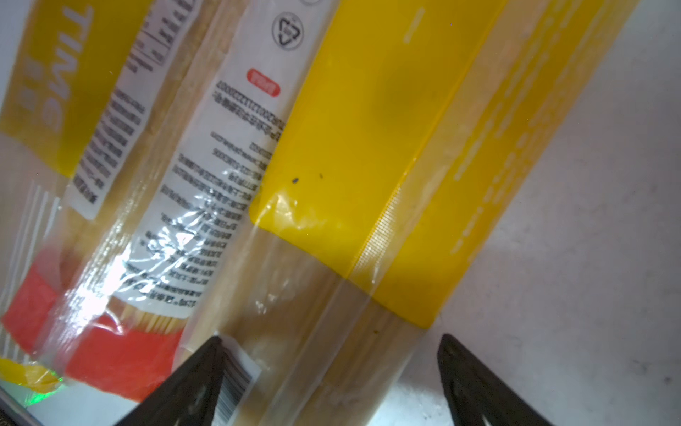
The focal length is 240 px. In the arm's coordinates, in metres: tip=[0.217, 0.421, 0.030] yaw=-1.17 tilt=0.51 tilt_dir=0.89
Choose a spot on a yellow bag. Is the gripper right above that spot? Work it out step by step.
Yellow bag: at (368, 148)
Where the gripper would land: (324, 348)
Error right in the image ≈ 0.018 m
Error up in the image ≈ 0.070 m
Image right, in the arm's axes = (cos(yaw), sin(yaw)) = (cos(-1.17), sin(-1.17)) = (0.390, -0.921)
Image up, in the arm's axes = (-sin(yaw), cos(yaw)) = (0.921, 0.390)
Move = error right · image right + error up · image up = 0.018 · (0.390, -0.921) + 0.070 · (0.921, 0.390) = (0.071, 0.011) m
New position = tip + move = (0.217, 0.421) + (0.071, 0.011) = (0.288, 0.432) m
Distance to move = √(0.071² + 0.011²) = 0.072 m
Lined up (within 0.02 m)? 0.072 ≥ 0.02, so no
